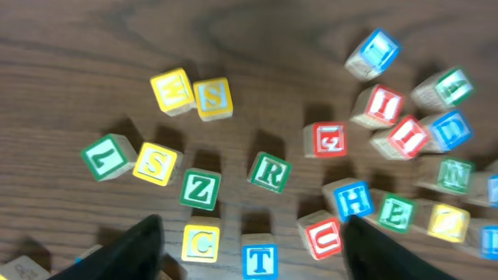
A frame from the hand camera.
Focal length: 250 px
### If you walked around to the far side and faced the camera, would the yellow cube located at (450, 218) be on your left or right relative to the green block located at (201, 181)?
left

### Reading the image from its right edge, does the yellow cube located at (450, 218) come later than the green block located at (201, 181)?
no

